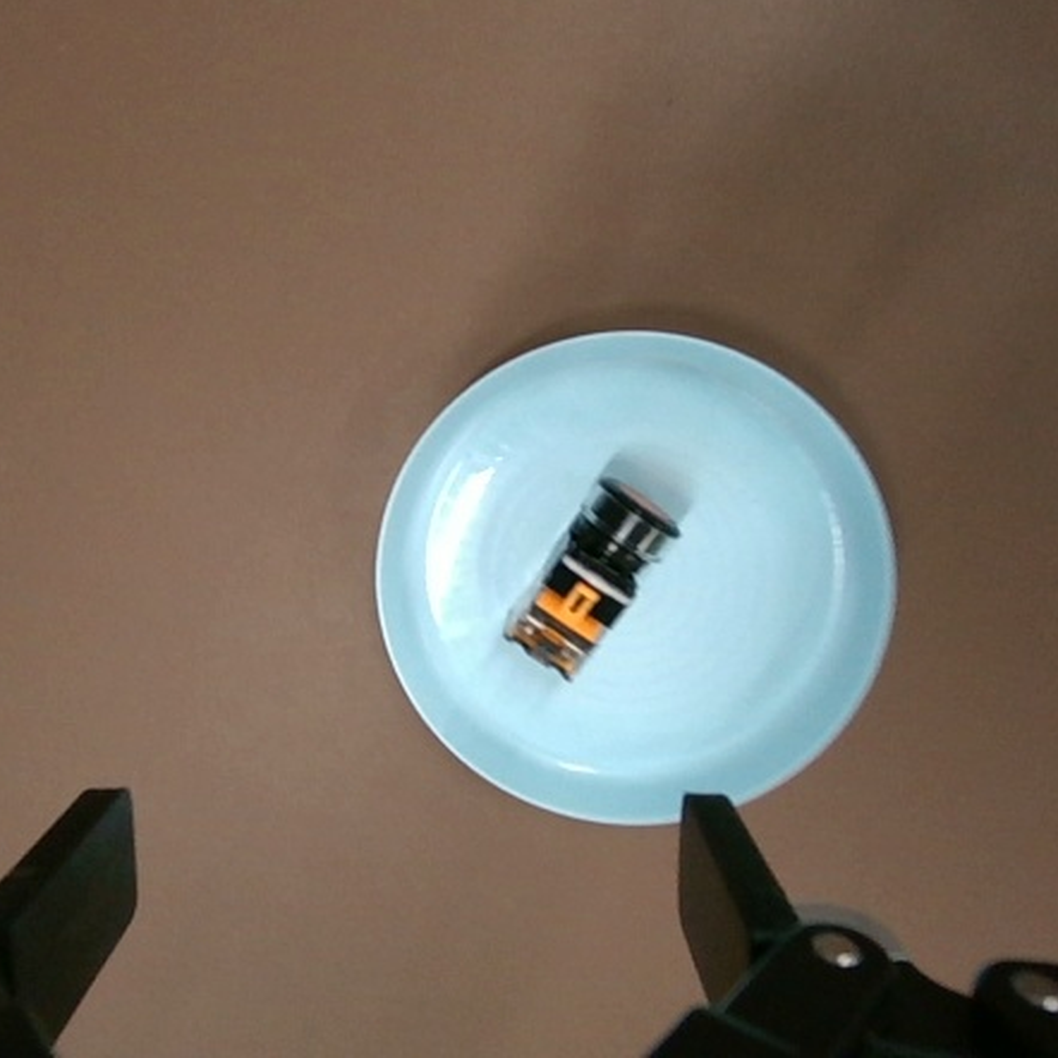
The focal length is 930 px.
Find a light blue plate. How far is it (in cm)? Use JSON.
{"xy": [743, 652], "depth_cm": 34.4}
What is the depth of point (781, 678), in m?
0.343
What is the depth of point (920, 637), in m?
0.342
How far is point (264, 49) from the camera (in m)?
0.333
